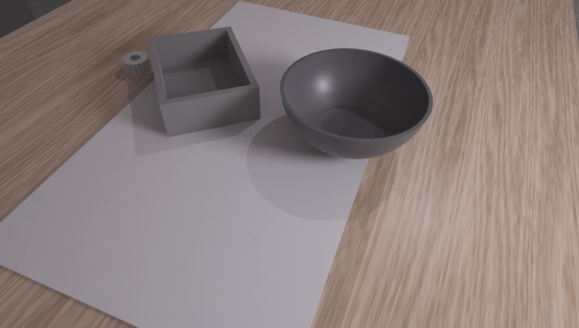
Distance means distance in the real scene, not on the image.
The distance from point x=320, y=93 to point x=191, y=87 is 126mm.
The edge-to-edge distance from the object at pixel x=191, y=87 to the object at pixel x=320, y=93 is 21mm.
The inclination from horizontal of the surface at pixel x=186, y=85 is 0°.
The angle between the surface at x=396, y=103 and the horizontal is 54°.
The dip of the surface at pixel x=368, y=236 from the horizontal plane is 0°.
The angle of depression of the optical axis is 48°.
